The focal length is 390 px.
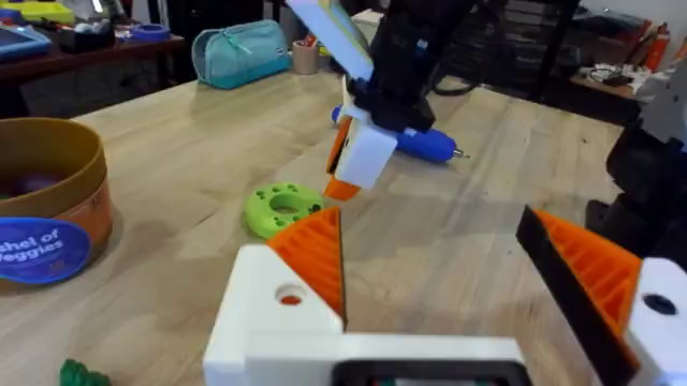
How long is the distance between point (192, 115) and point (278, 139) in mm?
153

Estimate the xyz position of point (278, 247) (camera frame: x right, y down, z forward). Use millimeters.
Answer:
(-21, 17, 130)

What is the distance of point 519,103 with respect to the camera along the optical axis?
34.17 inches

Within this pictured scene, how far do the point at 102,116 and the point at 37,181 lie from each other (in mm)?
243

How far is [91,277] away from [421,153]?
443 millimetres

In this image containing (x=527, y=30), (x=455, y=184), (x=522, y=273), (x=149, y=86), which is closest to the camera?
(x=522, y=273)

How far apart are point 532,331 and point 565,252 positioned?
10.21 inches

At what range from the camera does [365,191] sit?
509 millimetres

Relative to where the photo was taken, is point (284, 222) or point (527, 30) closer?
point (284, 222)

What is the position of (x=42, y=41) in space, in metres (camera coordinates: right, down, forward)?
(-0.887, -0.464, 1.163)

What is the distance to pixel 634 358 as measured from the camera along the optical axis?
9.8cm

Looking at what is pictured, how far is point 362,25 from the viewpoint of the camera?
0.88 meters

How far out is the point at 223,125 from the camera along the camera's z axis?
0.61 meters

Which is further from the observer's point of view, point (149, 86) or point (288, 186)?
point (149, 86)

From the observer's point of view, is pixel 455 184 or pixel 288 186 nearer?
pixel 288 186

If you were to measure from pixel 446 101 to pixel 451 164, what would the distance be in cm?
27.8

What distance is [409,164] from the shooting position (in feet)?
1.91

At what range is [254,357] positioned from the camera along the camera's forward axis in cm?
8.6

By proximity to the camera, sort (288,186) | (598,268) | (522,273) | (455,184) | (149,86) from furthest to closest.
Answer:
(149,86) > (455,184) > (288,186) > (522,273) > (598,268)

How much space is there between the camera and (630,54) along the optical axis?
76.87 inches

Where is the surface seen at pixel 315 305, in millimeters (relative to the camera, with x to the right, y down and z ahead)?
(-7, 29, 104)

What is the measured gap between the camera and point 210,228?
1.358 feet

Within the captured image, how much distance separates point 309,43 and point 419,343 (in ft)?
2.81
